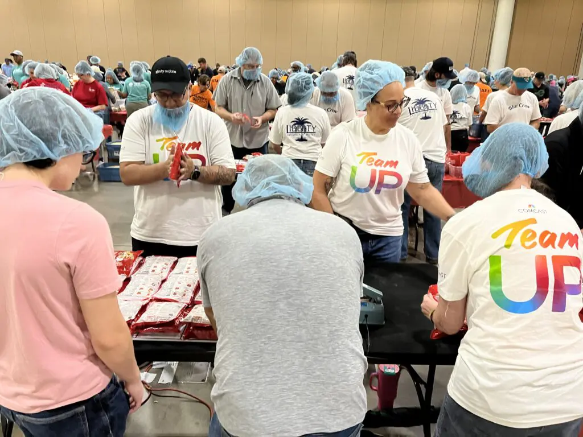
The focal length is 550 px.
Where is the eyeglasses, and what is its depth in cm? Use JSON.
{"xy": [394, 104], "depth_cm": 219.4}
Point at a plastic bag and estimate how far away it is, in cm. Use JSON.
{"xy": [435, 330], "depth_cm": 179.7}
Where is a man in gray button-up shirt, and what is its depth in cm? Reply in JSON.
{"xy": [246, 109], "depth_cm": 398.8}
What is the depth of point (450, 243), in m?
1.563
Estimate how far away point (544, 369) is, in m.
1.470
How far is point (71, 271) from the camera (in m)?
1.327
